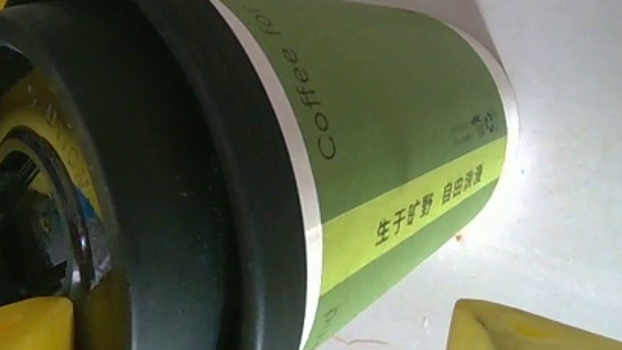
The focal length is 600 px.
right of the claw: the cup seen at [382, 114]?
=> Yep.
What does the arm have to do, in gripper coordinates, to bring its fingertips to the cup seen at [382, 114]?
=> 19 millimeters to the right, then 28 millimeters up, then 19 millimeters forward.
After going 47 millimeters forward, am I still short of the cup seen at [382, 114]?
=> Nope.
